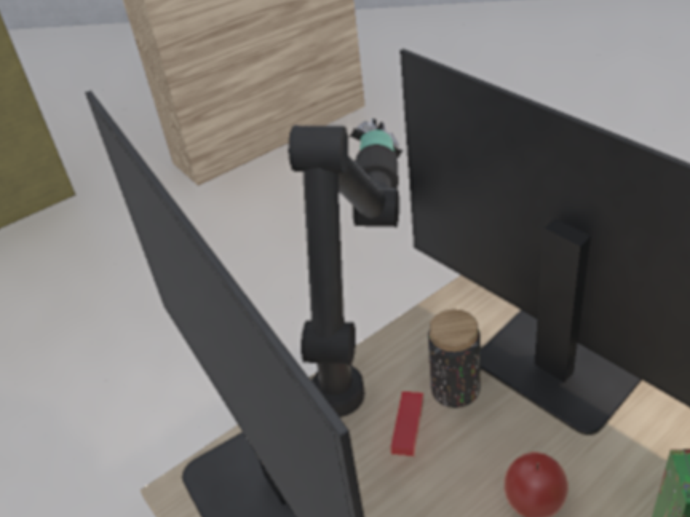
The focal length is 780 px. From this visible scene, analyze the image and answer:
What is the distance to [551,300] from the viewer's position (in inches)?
40.96

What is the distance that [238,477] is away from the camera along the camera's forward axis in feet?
3.55

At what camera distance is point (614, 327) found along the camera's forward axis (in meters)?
1.01

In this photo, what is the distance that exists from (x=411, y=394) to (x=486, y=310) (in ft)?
0.70

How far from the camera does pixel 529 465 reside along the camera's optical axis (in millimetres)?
963

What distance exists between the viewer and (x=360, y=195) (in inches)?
42.83

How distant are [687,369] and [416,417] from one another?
1.227 ft

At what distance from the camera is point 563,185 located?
0.94m

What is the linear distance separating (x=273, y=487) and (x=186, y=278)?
33.7cm

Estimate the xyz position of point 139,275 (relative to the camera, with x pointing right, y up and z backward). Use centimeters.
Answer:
(-58.5, -4.6, -235.4)

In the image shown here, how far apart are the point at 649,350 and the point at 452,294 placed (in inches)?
14.94

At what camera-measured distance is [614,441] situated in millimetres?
1053

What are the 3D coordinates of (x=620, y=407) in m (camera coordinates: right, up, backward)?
(0.395, -0.215, -1.091)

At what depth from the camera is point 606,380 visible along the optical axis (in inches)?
43.92

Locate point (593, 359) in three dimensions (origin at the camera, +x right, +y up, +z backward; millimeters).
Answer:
(374, -154, -1146)

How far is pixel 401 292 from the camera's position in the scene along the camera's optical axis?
2.18 m
